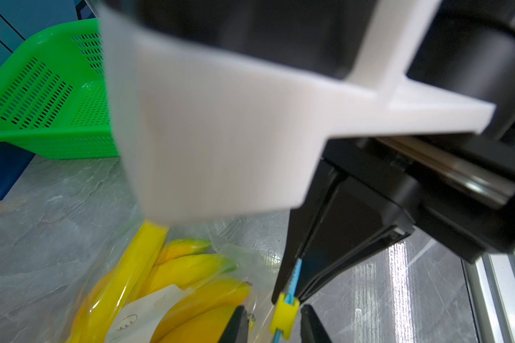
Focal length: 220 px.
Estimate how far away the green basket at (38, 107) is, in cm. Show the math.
True size ≈ 21.3 cm
Edges: (26, 40), (44, 156)
Size in pixels = √((44 − 26)² + (156 − 40)²) = 117 px
Depth = focal length × true size ÷ size in pixels = 220 × 21.3 ÷ 117 = 40.1 cm
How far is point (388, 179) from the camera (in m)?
0.075
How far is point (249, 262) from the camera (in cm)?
28.8
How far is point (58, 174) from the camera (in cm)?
38.1
